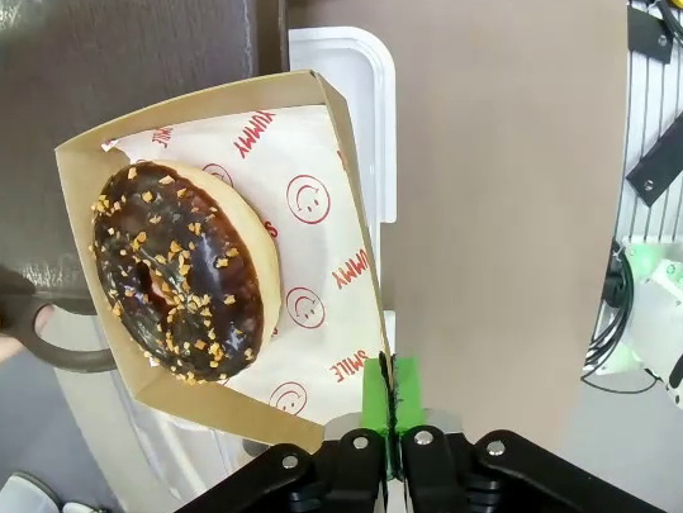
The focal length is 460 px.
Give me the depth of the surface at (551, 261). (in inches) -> 18
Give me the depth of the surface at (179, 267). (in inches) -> 6
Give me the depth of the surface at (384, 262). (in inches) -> 19
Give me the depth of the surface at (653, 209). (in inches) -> 23
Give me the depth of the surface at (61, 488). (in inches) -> 84
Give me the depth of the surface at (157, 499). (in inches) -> 81
